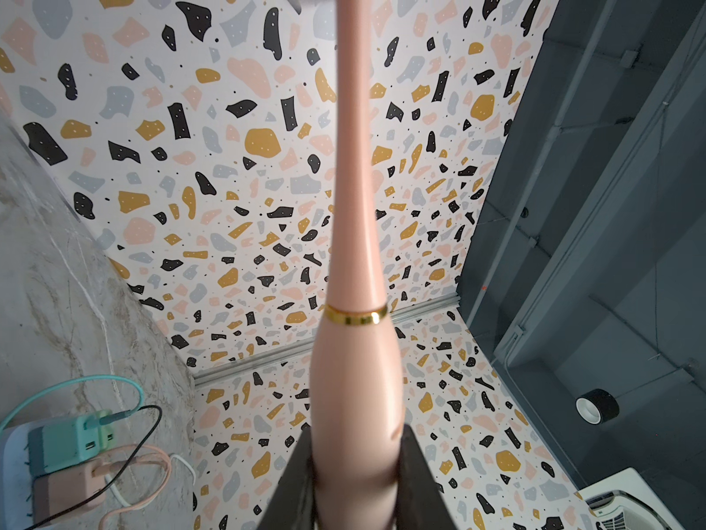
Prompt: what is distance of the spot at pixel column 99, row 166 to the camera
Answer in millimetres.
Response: ~492 mm

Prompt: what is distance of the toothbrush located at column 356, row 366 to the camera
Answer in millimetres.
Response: ~64 mm

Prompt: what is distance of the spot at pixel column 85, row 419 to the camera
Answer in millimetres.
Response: ~290 mm

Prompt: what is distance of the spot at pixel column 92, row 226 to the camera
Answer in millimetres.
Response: ~541 mm

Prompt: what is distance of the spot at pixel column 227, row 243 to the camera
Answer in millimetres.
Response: ~670 mm

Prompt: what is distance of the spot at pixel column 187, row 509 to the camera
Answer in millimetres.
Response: ~613 mm

